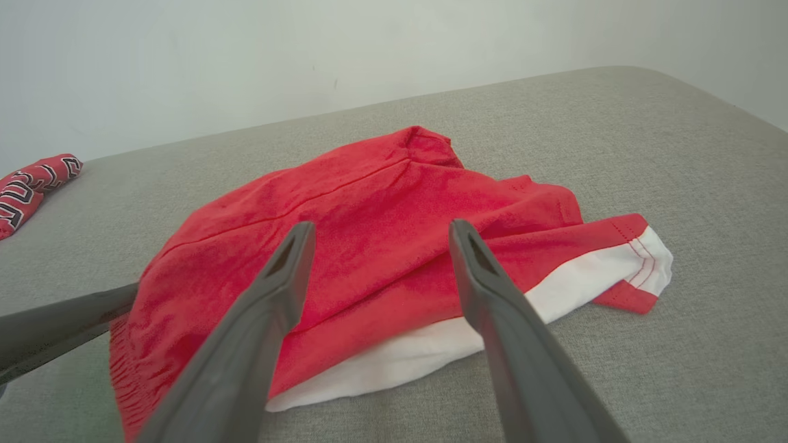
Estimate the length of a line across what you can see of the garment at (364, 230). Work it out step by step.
Physical size ~ 17.4 cm
Edges: (340, 147), (408, 381)
Size in the image = sqrt((408 - 340)**2 + (381 - 147)**2) = 244 px
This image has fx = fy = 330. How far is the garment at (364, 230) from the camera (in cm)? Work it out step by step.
Depth = focal length * physical size / size in the image = 330 * 17.4 / 244 = 23.5 cm
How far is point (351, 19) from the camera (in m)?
0.584
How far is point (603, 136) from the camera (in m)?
0.314
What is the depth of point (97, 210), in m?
0.371
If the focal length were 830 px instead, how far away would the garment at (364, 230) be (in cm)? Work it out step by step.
Depth = focal length * physical size / size in the image = 830 * 17.4 / 244 = 59.2 cm
